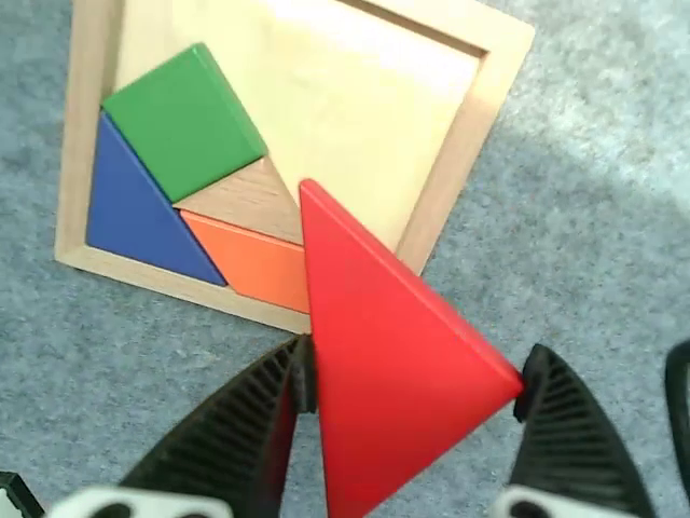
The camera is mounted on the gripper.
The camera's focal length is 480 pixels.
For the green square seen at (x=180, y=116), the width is 0.04m.
